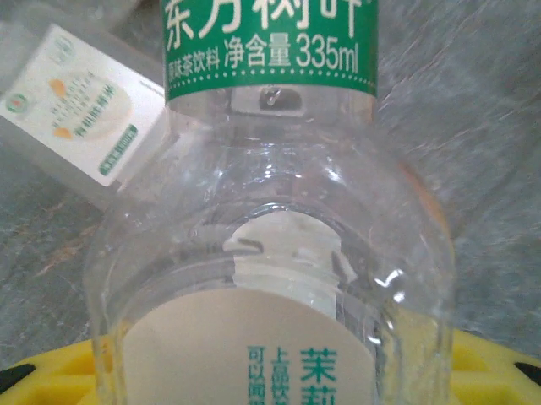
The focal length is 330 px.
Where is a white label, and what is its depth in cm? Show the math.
Position in the image: (90, 109)
Edge pixels: (52, 149), (113, 59)
Size in pixels = sqrt((113 - 52)**2 + (149 - 59)**2) = 109 px
True size ~ 5.9 cm
Distance from the camera = focal length * true size / size in pixels = 330 * 5.9 / 109 = 17.9 cm
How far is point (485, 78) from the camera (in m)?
0.212
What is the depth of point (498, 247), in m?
0.197
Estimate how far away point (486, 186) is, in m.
0.203
